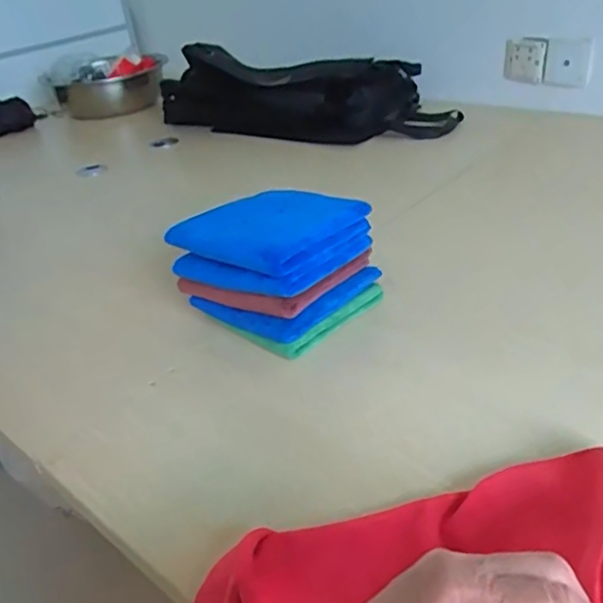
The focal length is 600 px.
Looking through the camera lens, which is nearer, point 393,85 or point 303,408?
point 303,408

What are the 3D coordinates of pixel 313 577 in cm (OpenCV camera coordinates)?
(0.8, 19.4, 42.4)

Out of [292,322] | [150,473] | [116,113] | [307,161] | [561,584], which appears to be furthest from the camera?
[116,113]

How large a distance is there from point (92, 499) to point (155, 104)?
1.525 metres

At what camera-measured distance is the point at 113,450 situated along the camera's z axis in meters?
0.586

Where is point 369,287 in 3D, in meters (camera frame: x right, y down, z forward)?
(0.082, -0.017, 0.724)

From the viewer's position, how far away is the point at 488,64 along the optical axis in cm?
151.2

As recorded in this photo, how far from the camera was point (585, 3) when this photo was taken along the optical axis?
138.6 centimetres

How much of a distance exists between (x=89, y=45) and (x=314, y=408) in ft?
7.515

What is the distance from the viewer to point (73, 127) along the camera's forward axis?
6.323 ft

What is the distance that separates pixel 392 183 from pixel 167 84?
75.1 cm

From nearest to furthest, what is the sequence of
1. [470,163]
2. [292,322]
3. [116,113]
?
[292,322] → [470,163] → [116,113]

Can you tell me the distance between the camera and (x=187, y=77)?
1.482 m

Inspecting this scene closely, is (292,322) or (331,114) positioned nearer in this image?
(292,322)

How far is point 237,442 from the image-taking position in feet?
1.970

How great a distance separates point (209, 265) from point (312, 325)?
13.4 cm

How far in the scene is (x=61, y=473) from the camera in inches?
22.35

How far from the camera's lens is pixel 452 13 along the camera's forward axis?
1.380 metres

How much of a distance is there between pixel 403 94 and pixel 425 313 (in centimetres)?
94.7

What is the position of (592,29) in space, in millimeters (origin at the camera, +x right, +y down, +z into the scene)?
(669, -626, 1382)

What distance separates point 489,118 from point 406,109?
264mm

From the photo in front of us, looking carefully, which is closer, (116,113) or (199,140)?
(199,140)

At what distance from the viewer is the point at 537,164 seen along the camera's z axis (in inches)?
37.49
